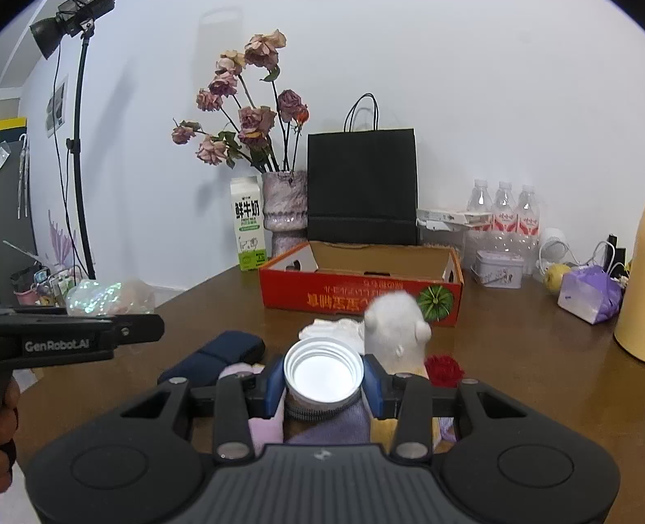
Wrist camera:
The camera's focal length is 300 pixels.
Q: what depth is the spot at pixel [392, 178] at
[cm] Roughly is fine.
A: 62 cm from the camera.
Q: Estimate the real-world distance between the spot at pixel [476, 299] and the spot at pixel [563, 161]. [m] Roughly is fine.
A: Around 0.45 m, point to point.
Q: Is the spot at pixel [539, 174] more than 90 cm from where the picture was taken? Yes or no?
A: no
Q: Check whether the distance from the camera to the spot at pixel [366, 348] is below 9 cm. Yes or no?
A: no
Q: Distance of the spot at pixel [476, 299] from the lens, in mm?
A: Roughly 514 mm.
